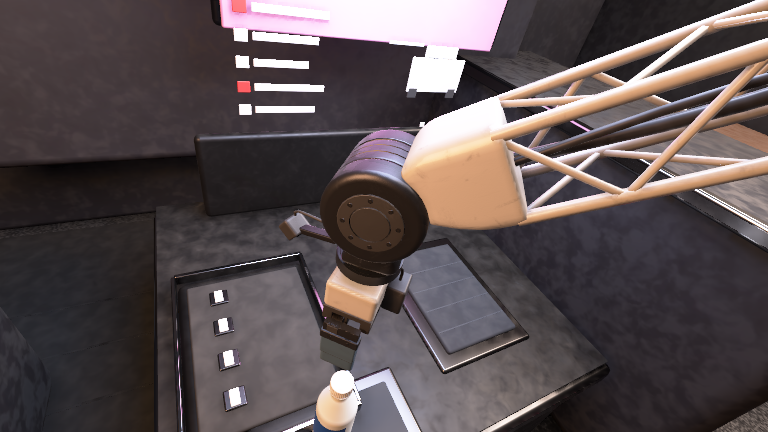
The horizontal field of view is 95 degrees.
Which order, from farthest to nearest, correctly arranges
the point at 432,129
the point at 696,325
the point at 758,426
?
1. the point at 758,426
2. the point at 696,325
3. the point at 432,129

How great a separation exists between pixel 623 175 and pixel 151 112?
4.256 feet

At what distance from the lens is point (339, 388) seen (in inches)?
18.34

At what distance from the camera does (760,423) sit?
1.311 meters

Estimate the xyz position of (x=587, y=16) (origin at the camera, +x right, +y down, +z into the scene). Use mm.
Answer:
(1139, -1117, 1971)

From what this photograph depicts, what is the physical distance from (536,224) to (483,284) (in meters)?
0.277

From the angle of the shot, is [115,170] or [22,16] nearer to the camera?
[22,16]

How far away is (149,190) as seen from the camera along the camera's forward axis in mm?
1503

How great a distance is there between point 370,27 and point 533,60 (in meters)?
1.064

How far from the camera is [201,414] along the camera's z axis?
581 mm

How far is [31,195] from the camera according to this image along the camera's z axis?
4.336 ft

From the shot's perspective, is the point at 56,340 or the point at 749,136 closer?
the point at 56,340

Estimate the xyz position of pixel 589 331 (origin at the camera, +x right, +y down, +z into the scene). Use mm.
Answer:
(574, 322, 982)

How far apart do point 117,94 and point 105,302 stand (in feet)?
2.313

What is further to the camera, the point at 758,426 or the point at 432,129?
the point at 758,426

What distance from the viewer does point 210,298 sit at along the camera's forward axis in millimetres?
746

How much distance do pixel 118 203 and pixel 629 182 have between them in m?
1.818

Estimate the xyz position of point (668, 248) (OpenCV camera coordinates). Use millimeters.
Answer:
(634, 72, 784)

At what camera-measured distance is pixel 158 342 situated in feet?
2.291

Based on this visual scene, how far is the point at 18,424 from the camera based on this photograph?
777 millimetres

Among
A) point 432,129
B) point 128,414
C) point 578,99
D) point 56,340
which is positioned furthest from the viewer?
point 56,340

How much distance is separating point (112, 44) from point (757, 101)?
3.985ft

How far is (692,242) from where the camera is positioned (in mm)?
744
